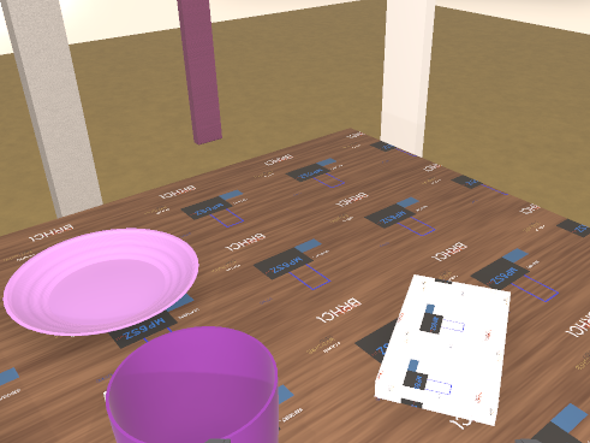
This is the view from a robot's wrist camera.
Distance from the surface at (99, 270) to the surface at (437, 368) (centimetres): 41
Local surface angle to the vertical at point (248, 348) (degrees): 1
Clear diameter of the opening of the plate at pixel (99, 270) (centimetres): 20
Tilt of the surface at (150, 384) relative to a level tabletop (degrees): 88
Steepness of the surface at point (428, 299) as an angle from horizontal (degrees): 0
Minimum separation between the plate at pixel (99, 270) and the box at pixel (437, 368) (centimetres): 22
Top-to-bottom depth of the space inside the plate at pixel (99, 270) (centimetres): 2
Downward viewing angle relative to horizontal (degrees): 30
